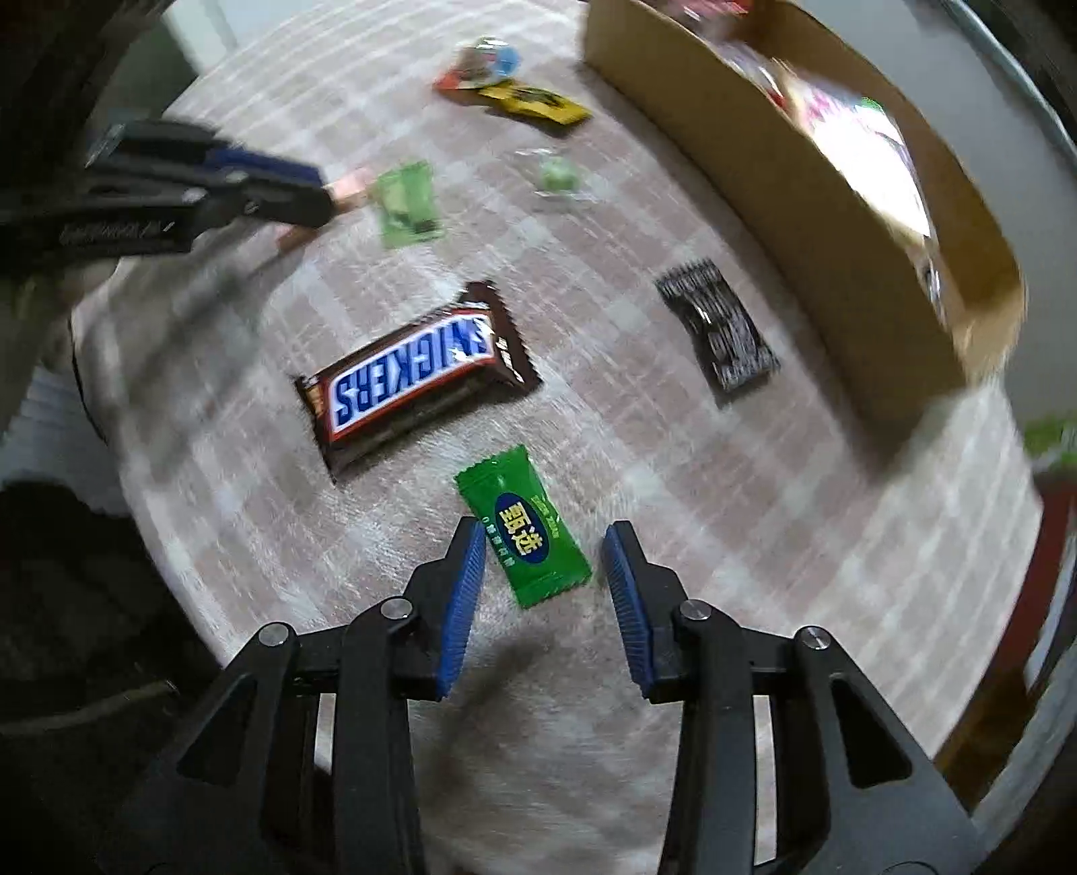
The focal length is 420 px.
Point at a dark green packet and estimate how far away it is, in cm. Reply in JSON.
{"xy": [540, 557], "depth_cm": 12.1}
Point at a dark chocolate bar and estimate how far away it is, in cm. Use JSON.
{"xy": [462, 351], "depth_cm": 11.7}
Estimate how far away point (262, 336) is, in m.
0.136
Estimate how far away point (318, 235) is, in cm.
14.4
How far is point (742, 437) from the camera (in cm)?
13.7
